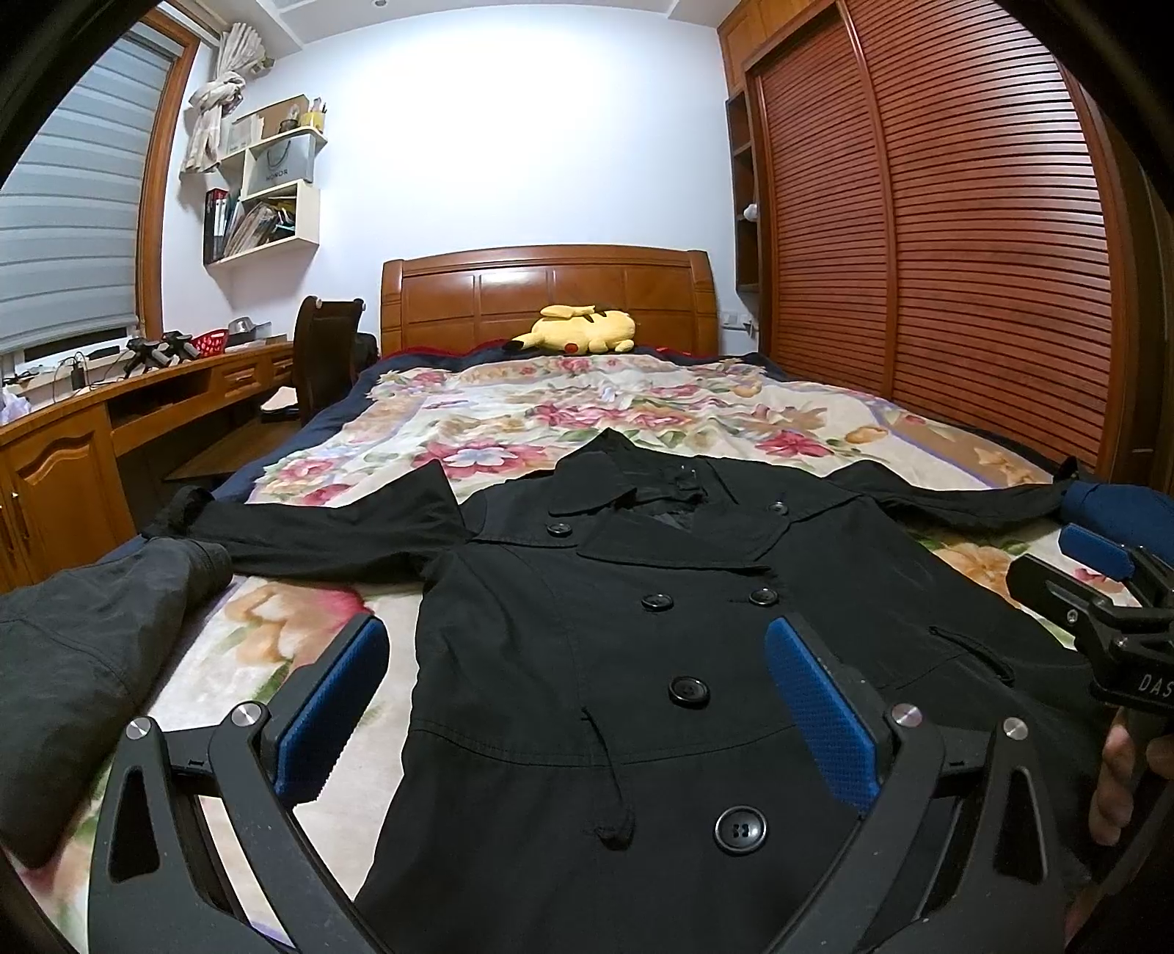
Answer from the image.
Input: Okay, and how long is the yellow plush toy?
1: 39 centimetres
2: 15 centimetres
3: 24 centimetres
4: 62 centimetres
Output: 1: 39 centimetres
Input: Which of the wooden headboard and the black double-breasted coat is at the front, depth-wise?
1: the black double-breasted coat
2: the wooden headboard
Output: 1: the black double-breasted coat
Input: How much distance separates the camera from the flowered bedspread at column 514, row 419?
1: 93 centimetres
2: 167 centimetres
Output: 1: 93 centimetres
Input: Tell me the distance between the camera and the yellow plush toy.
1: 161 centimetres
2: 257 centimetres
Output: 1: 161 centimetres
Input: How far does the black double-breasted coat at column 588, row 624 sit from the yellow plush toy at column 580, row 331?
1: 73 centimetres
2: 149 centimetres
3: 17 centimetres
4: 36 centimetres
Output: 2: 149 centimetres
